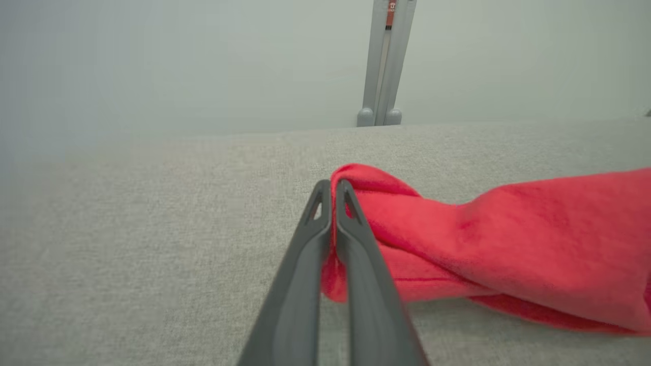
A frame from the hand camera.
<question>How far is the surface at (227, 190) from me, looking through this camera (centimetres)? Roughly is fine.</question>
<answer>21 cm</answer>
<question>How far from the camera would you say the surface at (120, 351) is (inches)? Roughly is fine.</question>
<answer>5 in</answer>
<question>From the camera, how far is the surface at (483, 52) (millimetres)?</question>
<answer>534 mm</answer>
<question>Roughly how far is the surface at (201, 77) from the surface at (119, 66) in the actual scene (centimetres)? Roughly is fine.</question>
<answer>16 cm</answer>
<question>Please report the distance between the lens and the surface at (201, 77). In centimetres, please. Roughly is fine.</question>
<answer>51 cm</answer>
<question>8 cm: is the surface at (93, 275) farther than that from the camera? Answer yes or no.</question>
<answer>Yes</answer>
